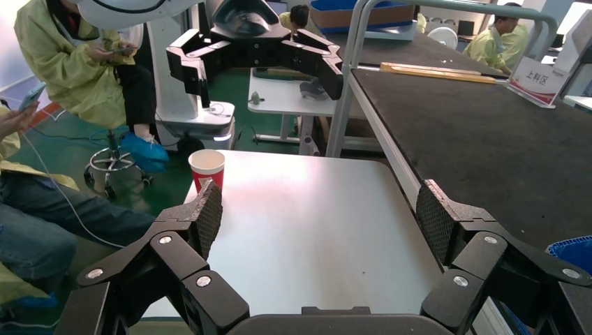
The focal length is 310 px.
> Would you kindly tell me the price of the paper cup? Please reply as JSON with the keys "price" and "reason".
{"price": null, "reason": "The photo doesn't show what the cup cost, so I can't tell."}
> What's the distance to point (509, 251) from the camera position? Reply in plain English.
Its depth is about 0.101m.
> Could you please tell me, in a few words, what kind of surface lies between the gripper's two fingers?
A smooth white tabletop
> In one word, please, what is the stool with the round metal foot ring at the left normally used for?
Sitting
